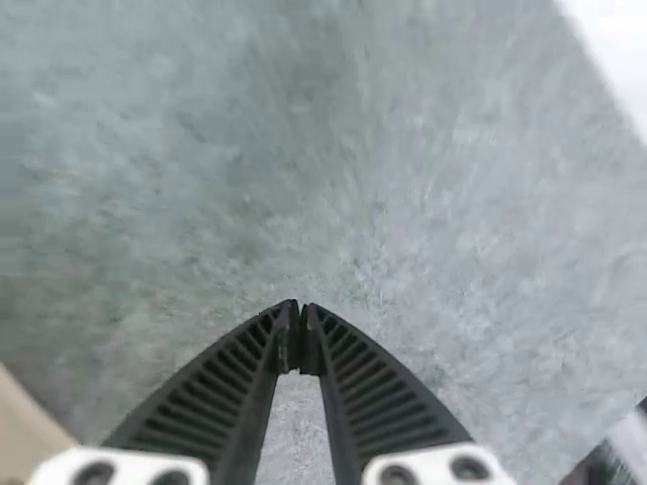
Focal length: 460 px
<question>What's the distance from my viewpoint to the point at (66, 42) in millimeters?</question>
<answer>Its depth is about 228 mm.</answer>
<question>Which object has the greater depth, the point at (185, 466) or the point at (451, 34)?</question>
<answer>The point at (451, 34) is the farther one.</answer>
<question>Find the real distance, not the image one, between the point at (368, 104) and the point at (185, 466). Use millimeters.</question>
<answer>Looks like 218 mm.</answer>
